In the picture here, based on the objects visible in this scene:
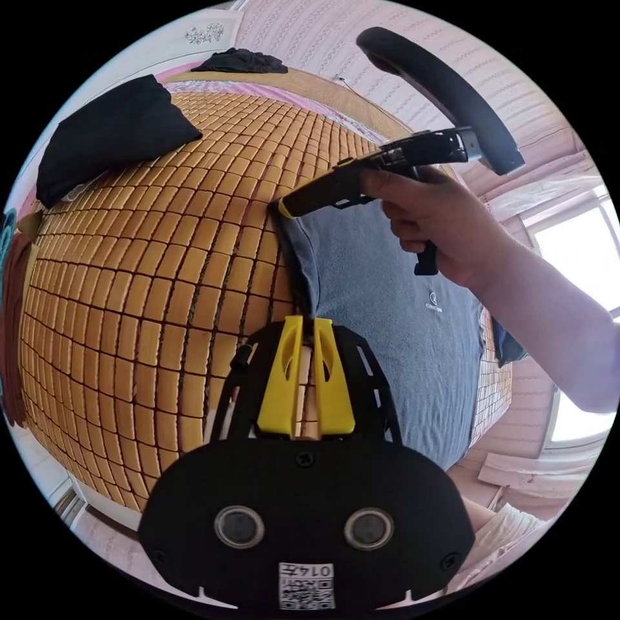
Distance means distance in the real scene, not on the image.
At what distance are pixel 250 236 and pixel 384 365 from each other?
24.1cm

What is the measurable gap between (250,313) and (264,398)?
0.126 metres

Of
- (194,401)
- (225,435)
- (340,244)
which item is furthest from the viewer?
(340,244)

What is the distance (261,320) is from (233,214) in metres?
0.137

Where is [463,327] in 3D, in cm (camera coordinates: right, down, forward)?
(38.9, 2.9, 37.6)

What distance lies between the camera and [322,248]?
0.761 feet

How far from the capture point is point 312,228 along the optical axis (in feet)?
0.763

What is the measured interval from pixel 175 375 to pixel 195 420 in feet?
0.156

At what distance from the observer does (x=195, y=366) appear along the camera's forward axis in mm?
149

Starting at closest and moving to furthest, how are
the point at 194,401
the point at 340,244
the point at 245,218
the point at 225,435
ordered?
the point at 225,435 → the point at 194,401 → the point at 245,218 → the point at 340,244

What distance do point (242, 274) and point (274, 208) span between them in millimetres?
104

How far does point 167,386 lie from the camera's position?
0.134 m

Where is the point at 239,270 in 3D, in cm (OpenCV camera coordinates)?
(-8.0, -4.9, 18.4)

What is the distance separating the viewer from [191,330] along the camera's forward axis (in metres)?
0.153

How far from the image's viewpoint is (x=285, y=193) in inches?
8.78

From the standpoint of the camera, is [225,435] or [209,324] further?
[209,324]

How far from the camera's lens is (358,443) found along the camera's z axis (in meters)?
0.050

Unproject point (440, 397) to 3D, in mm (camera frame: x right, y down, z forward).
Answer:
(252, 162, 288)

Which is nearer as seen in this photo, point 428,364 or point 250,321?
point 250,321

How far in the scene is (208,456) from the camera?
0.139 feet

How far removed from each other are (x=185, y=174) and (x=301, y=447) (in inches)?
12.50

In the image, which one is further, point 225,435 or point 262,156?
point 262,156

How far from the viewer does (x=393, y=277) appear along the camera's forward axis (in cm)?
28.3
